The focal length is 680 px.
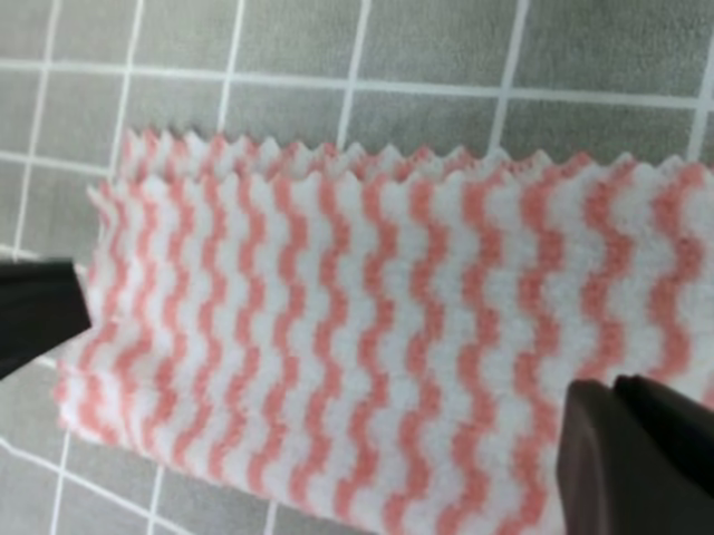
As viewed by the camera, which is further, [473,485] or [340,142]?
[340,142]

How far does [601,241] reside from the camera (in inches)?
6.63

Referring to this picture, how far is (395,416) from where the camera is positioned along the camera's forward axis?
19.4 cm

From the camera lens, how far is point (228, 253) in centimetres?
22.2

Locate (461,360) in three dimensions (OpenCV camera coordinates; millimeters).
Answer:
(32, 20, 185)

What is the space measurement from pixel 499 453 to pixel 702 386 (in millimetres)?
52

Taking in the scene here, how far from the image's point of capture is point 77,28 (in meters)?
0.267

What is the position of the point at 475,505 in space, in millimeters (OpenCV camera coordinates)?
(35, 58, 182)

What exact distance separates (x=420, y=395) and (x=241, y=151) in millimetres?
100

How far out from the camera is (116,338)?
246mm

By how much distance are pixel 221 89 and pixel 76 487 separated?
0.157 meters

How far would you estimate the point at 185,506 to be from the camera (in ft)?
0.760

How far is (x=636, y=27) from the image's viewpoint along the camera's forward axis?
0.168 m

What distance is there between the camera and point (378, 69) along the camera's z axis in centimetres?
20.2

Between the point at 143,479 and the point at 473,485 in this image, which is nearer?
the point at 473,485

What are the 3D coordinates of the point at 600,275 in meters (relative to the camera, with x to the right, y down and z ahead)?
(0.063, -0.003, 0.168)

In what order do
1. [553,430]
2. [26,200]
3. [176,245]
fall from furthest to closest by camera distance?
[26,200] > [176,245] > [553,430]

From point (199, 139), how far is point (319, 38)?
0.054 metres

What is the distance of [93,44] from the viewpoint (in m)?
0.263

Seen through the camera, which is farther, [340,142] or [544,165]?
[340,142]

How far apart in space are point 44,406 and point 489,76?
207mm

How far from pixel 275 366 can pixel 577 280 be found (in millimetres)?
94

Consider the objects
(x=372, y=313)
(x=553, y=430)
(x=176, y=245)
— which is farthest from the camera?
(x=176, y=245)
